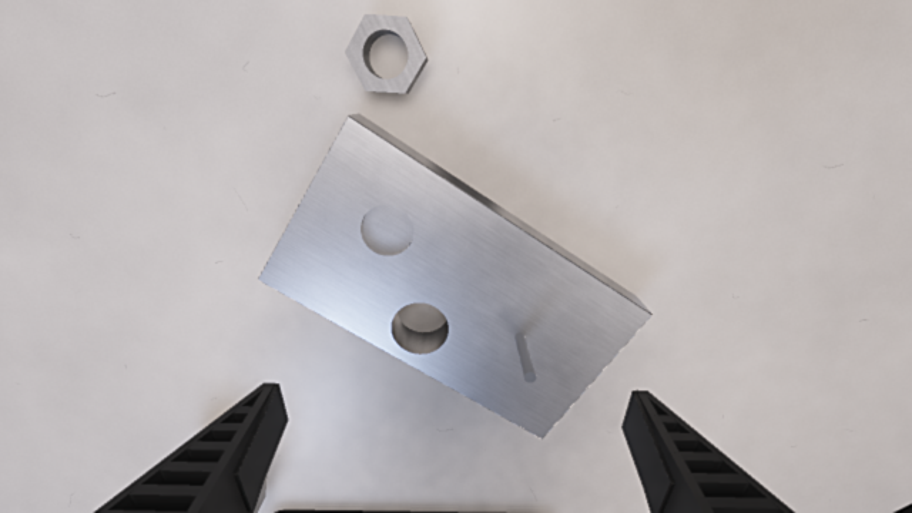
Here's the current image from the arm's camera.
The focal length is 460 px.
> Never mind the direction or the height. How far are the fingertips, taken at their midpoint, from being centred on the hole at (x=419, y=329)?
2.0 cm.
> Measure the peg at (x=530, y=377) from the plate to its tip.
3.0 cm.
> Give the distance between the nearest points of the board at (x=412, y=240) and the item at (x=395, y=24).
1.0 cm.
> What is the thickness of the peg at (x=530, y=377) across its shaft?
0.5 cm.
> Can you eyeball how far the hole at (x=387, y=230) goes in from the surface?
0.4 cm.
